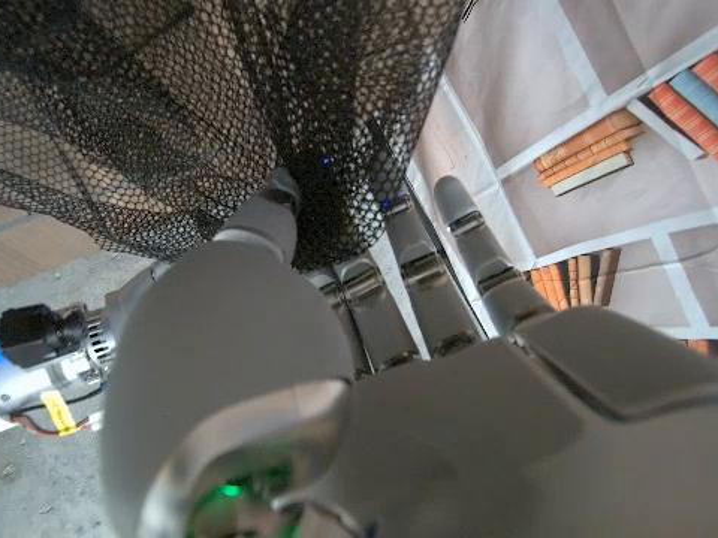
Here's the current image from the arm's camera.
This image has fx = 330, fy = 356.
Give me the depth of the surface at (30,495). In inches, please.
19.4

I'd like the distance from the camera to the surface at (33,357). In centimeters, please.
18.3

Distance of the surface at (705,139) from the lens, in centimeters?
38.9

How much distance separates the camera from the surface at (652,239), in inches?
18.3

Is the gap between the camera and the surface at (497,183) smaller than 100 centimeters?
Yes

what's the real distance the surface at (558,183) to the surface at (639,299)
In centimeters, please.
18.9

